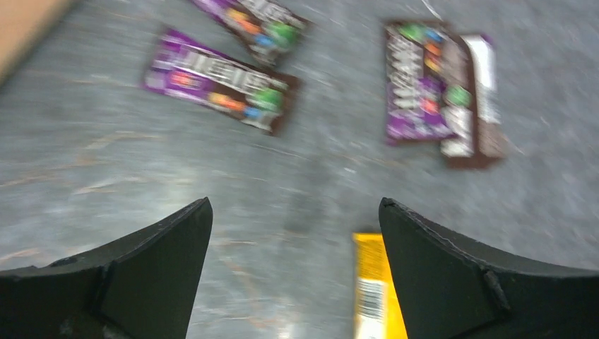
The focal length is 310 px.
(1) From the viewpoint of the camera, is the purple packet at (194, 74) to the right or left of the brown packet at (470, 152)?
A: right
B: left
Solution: B
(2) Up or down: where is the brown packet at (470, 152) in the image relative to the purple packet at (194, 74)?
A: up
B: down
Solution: B
